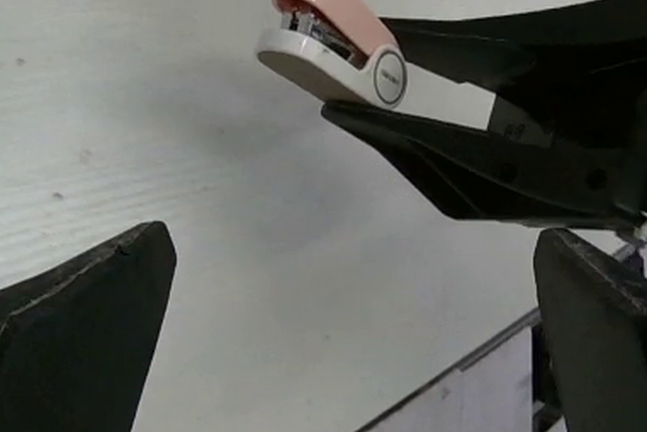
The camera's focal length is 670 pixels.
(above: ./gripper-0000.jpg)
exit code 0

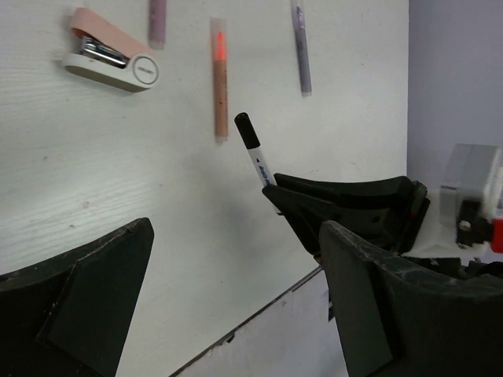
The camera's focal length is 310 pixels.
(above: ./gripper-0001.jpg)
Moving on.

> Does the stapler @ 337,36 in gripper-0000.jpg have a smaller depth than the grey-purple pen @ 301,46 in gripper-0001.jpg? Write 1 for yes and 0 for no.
1
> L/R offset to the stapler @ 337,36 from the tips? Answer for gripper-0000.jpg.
0.9cm left
